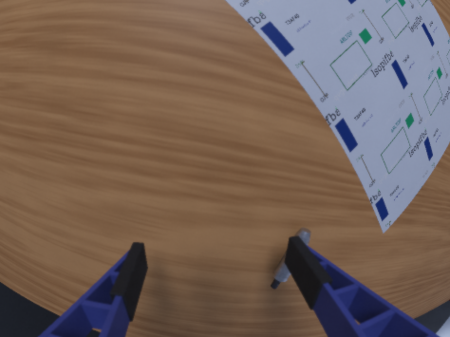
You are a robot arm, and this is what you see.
**fingertips to the plug under 8 cm? Return a boolean.**
true

**The sheet of paper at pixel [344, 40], left of the hand or right of it?**
right

**Relative to the gripper's current aim, how far over and up or down is the spot at pixel [286, 200]?**
right by 4.6 cm; up by 1.9 cm

**Is the gap between the fingertips and the spot at pixel [12, 175] smaller than 10 cm? Return a boolean.**
false

**Point the gripper at the sheet of paper: going by the camera picture, up or down?**
up

**Approach-axis distance from fingertips to the sheet of paper, please.**
2.7 cm

